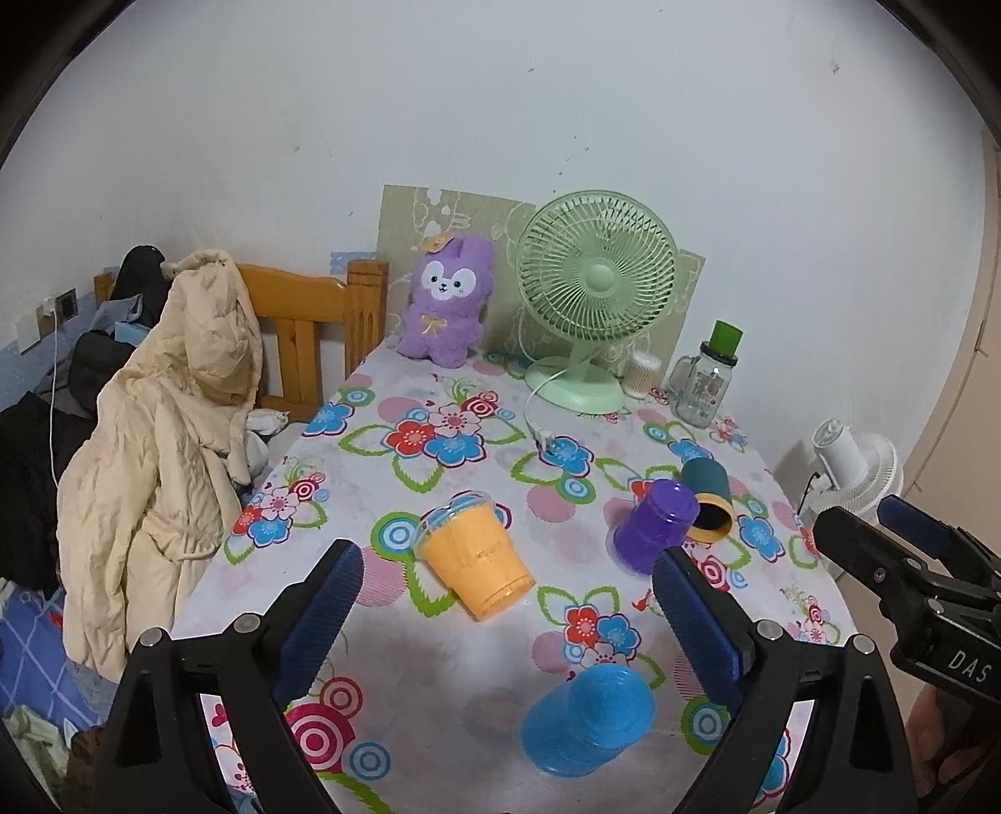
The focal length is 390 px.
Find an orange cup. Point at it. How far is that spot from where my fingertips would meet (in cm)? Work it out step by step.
Where the fingertips would meet: pixel (503, 537), depth ~ 13.1 cm
Orange cup: pixel (463, 541), depth ~ 26.6 cm
Forward = object depth - fingertip depth = 26.6 - 13.1 = 13.5 cm
Right of the fingertips ~ -2.9 cm
Down from the fingertips ~ 3.9 cm
Straight-line distance = sqrt(forward**2 + right**2 + down**2) = sqrt(13.5**2 + (-2.9)**2 + 3.9**2) = 14.3 cm
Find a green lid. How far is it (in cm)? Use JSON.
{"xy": [724, 340], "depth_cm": 55.3}
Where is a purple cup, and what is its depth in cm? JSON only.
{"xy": [658, 524], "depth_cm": 31.2}
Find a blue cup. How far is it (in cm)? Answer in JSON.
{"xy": [579, 727], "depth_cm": 15.2}
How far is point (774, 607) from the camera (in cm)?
31.6
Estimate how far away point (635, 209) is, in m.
0.39
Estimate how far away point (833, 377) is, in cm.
69.6
